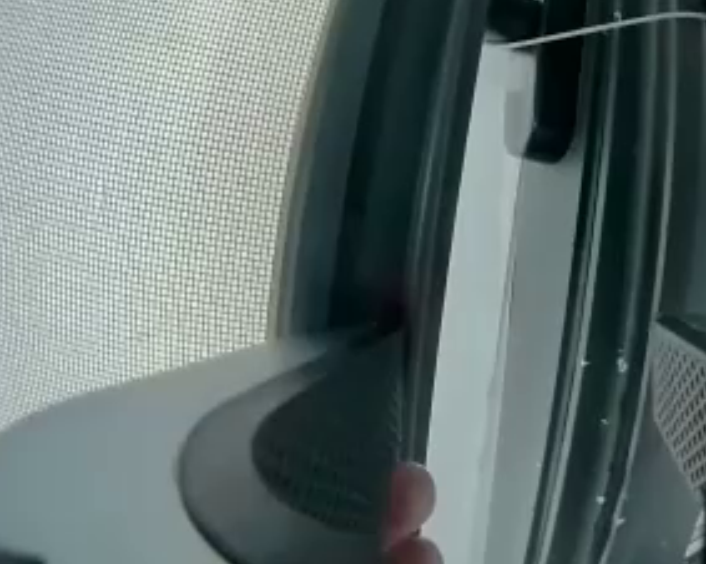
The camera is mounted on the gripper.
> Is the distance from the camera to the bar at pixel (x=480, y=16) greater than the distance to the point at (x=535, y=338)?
No
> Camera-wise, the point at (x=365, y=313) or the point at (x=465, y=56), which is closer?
The point at (x=465, y=56)
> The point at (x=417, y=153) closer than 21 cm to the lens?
Yes
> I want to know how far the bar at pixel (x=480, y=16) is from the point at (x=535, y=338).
Around 13.1 cm
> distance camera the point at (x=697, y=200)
Around 9.3 cm
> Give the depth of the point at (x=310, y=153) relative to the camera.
Around 11.1 cm
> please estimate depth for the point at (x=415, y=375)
Around 12.8 cm
